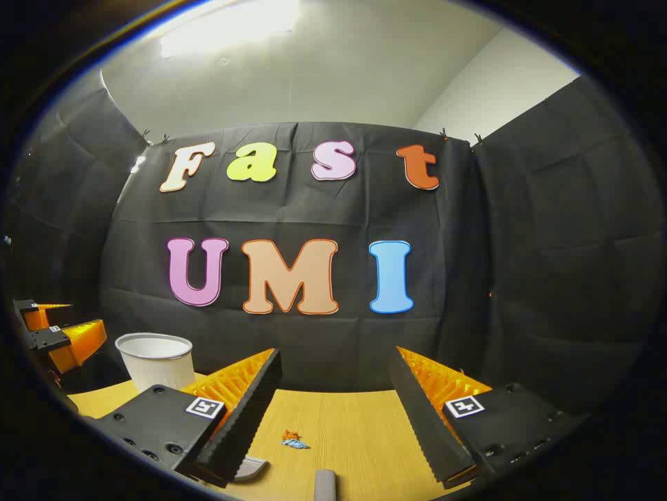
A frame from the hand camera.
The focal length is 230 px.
the bare desktop seen at (351, 424) distance to camera: 404 millimeters
the garbage bin seen at (155, 360) ↔ the bare desktop seen at (351, 424) distance: 486 millimeters
depth reading for the garbage bin seen at (155, 360): 281 millimeters
the surface at (458, 192) camera depth: 770 millimeters
camera-to-surface at (213, 220) distance: 715 millimeters
depth to the surface at (194, 179): 767 millimeters
the surface at (327, 369) depth: 617 millimeters
measured depth of the surface at (294, 205): 731 millimeters
